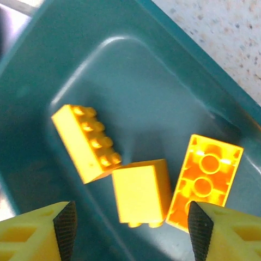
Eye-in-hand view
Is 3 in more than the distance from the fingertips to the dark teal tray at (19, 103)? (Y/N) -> N
